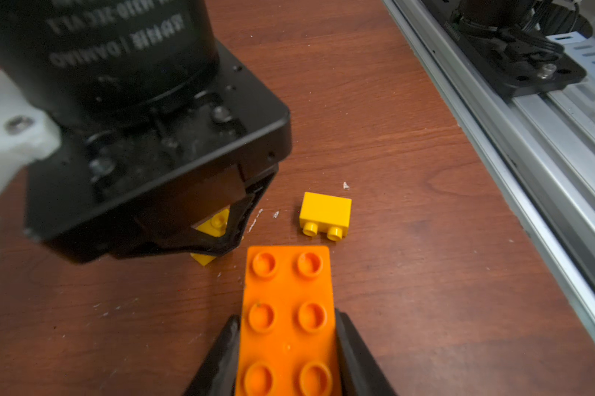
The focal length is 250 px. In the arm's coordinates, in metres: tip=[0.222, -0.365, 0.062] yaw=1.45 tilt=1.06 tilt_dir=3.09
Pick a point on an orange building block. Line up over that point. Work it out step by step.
Orange building block: at (285, 282)
Spot straight below the gripper: (289, 321)
Gap right in the image ≈ 0.001 m
Gap up in the image ≈ 0.010 m
Image right, in the arm's axes = (cos(yaw), sin(yaw)) = (cos(1.45), sin(1.45)) = (0.121, 0.993)
Image up, in the arm's axes = (-sin(yaw), cos(yaw)) = (-0.993, 0.121)
Move = gap right * image right + gap up * image up = 0.001 * (0.121, 0.993) + 0.010 * (-0.993, 0.121) = (-0.010, 0.002) m
New position = tip + move = (0.222, -0.365) + (-0.010, 0.002) = (0.212, -0.363) m
Distance to move = sqrt((-0.010)^2 + 0.002^2) = 0.010 m
Lined up already (within 0.02 m)? 0.010 < 0.02, so yes
